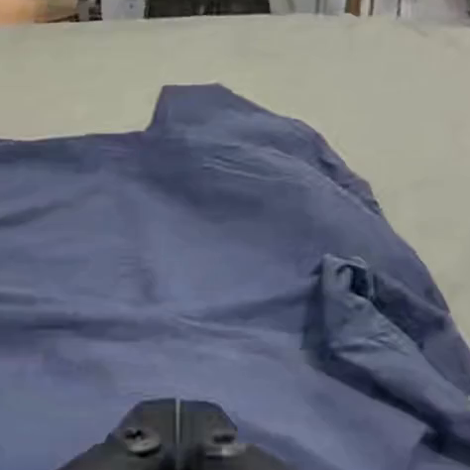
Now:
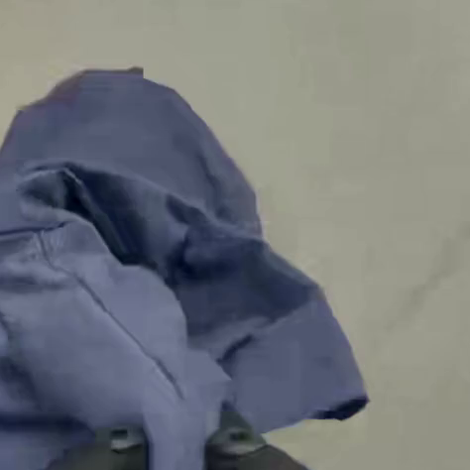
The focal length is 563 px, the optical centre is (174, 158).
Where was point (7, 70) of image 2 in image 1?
[98, 104]
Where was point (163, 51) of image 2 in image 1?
[252, 97]
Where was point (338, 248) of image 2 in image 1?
[465, 267]
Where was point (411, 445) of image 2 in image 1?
out of view
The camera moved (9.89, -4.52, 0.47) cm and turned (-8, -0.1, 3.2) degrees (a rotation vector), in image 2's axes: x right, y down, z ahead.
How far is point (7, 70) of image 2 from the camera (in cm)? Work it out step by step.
Match in image 1: (98, 104)
Lens distortion: too large to triangulate
Depth by eye ≈ 62.0 cm
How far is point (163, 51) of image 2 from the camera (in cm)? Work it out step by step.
Match in image 1: (252, 97)
Lens distortion: small
With the camera's turn undone = (252, 97) rotated by (8, 0.1, -3.2) degrees = (249, 11)
Shift in x = 249 − 163 = 86 px
Pixels from centre = 249 − 174 = 75 px
Depth = (focal length × move right − pixels from centre × move ahead) / shift = (563 × 9.89 − 75 × 0.47) / 86 = (5568.07 − 35.25) / 86 = 5532.82 / 86 = 64.3 cm
